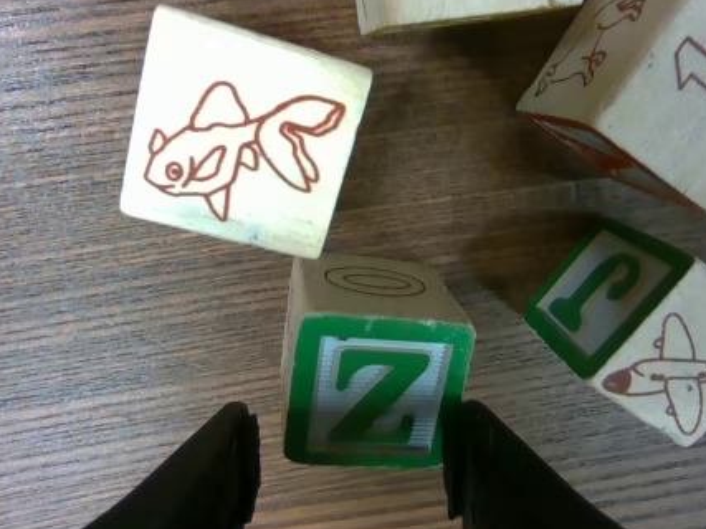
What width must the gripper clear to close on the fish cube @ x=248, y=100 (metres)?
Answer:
0.030 metres
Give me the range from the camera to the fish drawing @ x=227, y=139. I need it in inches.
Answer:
3.0 inches
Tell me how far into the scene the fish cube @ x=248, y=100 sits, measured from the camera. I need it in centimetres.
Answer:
7.4 centimetres
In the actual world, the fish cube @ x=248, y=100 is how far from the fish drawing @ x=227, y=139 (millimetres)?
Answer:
6 millimetres
